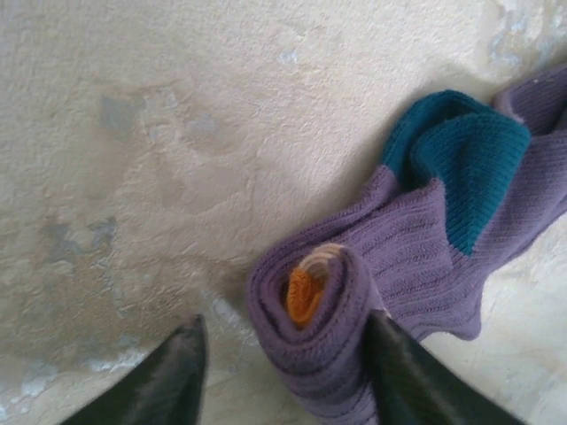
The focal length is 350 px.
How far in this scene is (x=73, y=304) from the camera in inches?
3.30

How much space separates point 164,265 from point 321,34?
0.074 m

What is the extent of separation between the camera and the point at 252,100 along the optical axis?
0.289 feet

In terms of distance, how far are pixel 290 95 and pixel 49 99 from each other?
0.055 m

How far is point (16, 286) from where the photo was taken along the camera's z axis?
3.02 inches

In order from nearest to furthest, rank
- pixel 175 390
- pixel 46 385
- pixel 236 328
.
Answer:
1. pixel 175 390
2. pixel 46 385
3. pixel 236 328

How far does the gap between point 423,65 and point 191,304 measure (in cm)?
10.3

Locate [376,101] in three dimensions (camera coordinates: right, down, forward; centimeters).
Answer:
(3.0, -3.4, 10.6)

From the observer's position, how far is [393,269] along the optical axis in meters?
0.113

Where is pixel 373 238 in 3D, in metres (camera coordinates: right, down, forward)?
(0.029, 0.009, 0.107)

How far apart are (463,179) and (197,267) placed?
3.42 inches

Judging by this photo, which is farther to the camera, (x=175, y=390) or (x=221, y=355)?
(x=221, y=355)

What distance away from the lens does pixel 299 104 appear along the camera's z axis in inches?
3.72

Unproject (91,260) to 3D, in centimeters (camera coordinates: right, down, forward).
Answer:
(-4.5, 1.2, 8.3)

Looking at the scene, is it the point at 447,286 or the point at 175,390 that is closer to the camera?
the point at 175,390

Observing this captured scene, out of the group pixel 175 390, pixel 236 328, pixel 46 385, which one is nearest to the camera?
pixel 175 390

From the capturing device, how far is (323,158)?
0.104 meters

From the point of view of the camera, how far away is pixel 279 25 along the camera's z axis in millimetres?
85

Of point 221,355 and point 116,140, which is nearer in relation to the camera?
point 116,140

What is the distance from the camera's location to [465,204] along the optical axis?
111 mm

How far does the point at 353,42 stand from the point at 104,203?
0.255 ft

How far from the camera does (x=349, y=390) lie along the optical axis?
8.8cm

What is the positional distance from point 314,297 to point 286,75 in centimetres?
5.8
